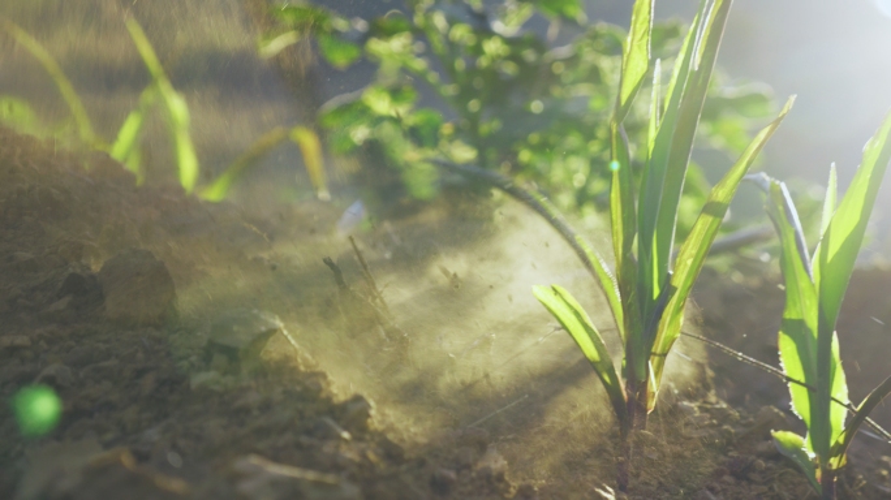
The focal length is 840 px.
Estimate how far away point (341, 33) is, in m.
0.671
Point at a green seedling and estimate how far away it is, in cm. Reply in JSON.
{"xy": [171, 106], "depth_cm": 51.5}
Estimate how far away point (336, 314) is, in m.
0.347
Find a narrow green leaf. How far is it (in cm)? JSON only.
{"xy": [702, 244], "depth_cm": 32.0}
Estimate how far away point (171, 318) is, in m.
0.311
